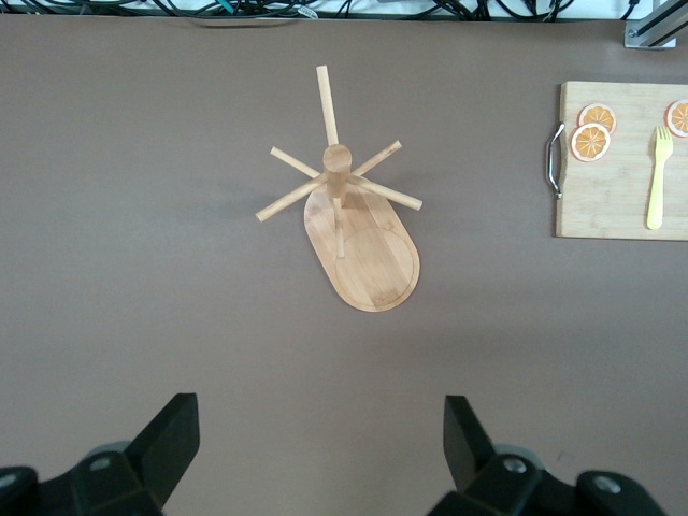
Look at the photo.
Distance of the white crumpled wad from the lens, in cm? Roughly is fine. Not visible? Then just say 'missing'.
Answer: missing
Could you work out the distance between point (206,26) and the mug tree seen at (360,231), in cm? Roughly is fine. Not visible? Then just say 'missing'.
Answer: I get 39 cm.
What's the camera's distance to point (61,439), in cm? Roughly is fine.
Answer: The camera is 64 cm from point (61,439).
